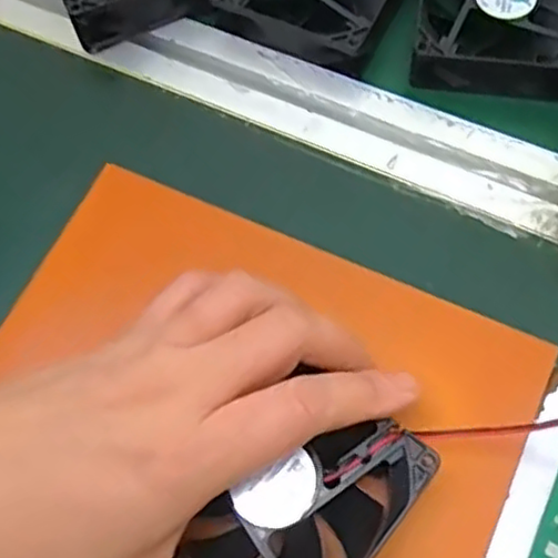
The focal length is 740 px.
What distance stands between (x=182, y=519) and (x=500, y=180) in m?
0.204

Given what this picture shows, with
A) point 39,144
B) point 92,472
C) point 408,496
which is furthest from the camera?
point 39,144

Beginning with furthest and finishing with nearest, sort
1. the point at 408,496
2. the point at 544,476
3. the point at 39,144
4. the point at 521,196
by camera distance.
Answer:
the point at 39,144, the point at 521,196, the point at 544,476, the point at 408,496

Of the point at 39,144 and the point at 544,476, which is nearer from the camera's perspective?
the point at 544,476

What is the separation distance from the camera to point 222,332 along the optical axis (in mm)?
241

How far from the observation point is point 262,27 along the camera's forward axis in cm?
35.5

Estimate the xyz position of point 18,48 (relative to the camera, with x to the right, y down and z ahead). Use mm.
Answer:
(-162, -144, 466)

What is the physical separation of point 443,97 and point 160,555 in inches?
9.69

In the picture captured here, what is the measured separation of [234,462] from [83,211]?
140mm

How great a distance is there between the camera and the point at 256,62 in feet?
1.207

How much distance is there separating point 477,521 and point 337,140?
177 millimetres

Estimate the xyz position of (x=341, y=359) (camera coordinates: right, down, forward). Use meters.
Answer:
(0.020, 0.026, 0.243)

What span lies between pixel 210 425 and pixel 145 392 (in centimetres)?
2.2

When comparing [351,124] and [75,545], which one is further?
[351,124]

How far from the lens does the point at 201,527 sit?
258 mm

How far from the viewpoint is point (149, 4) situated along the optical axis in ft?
1.199

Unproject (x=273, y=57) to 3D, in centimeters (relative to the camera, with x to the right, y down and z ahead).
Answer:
(-0.3, -11.0, 36.7)

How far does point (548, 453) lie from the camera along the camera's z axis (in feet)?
0.888

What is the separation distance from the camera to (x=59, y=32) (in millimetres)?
393

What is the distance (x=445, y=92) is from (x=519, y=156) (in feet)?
0.169

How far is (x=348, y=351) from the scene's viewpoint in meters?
0.244

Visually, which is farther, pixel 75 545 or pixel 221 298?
pixel 221 298

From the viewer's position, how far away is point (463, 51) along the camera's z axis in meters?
0.338
